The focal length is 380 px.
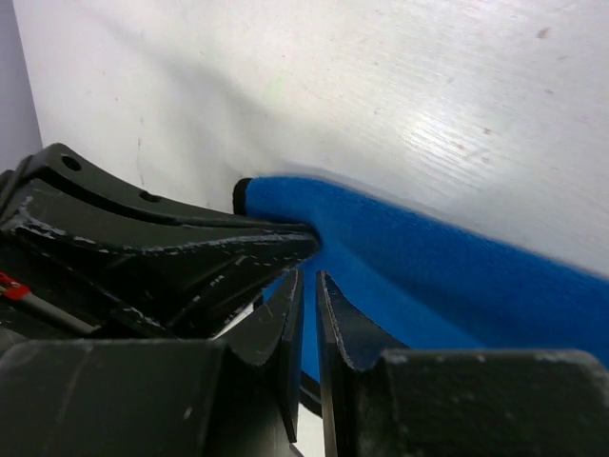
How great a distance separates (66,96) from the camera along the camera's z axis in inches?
14.69

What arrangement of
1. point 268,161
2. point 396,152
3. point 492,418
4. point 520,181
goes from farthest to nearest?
point 268,161 → point 396,152 → point 520,181 → point 492,418

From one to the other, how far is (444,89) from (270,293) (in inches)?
3.62

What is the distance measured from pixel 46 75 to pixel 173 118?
0.823 feet

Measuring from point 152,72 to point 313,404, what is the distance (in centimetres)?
24.6

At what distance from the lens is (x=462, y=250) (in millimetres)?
144

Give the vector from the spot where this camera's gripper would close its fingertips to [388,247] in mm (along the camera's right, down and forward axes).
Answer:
(35, -12, 15)

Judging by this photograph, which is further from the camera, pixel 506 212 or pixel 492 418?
pixel 506 212

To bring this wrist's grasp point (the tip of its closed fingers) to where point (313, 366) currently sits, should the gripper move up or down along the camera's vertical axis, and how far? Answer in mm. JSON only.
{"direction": "down", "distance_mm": 61}

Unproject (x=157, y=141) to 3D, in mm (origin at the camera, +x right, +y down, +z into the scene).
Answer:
(-115, -69, 278)

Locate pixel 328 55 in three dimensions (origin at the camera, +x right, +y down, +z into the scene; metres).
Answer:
(0.007, -0.075, 0.157)

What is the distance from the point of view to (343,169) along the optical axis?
17.1 centimetres

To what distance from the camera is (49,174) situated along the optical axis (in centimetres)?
14.2

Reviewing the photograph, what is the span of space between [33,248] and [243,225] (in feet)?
0.268

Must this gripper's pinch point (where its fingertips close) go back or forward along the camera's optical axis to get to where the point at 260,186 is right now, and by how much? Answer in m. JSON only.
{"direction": "forward", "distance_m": 0.044}

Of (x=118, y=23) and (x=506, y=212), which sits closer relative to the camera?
(x=506, y=212)

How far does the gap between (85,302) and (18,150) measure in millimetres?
491

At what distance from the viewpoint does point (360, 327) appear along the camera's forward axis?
0.295 ft

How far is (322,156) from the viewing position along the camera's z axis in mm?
177

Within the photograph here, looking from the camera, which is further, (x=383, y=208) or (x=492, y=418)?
(x=383, y=208)

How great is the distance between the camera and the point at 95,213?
144 mm

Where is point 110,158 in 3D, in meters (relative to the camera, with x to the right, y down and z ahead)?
(-0.189, -0.071, 0.348)

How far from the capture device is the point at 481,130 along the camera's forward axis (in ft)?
0.416

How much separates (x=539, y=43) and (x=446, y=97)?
3.0cm

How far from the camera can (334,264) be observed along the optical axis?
0.631 ft

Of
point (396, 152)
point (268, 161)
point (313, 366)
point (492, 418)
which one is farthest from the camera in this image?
point (313, 366)

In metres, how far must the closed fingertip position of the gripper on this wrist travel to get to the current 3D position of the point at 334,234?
0.040
